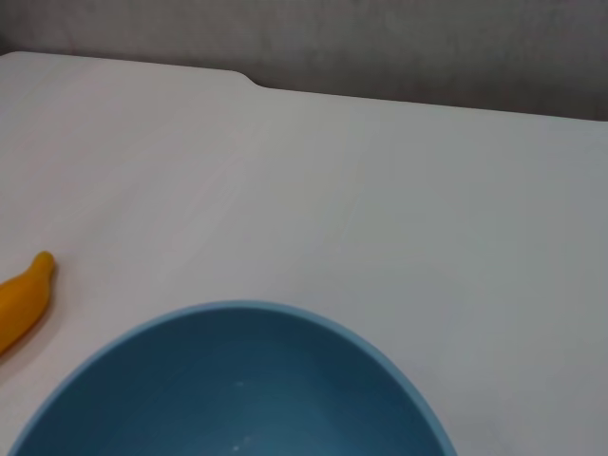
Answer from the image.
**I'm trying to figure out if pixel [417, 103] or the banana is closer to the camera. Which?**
the banana

